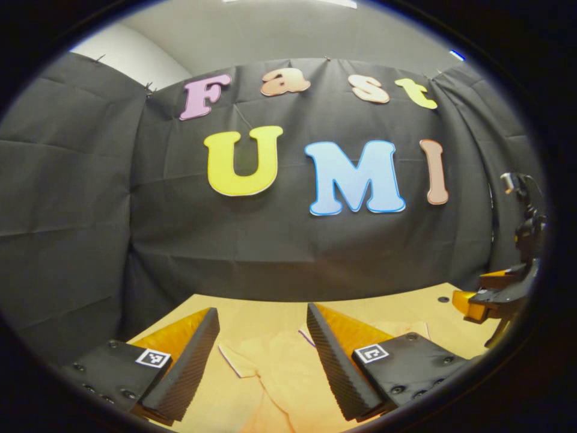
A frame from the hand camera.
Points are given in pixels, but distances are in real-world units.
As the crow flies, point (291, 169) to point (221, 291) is 65cm.
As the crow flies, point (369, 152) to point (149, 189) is 104cm.
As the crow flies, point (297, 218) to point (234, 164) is 36cm.
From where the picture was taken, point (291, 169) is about 73cm away.
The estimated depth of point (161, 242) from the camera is 75cm.
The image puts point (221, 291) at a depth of 73cm.
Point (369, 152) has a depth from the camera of 70cm.
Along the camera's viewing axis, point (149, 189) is 78cm out.
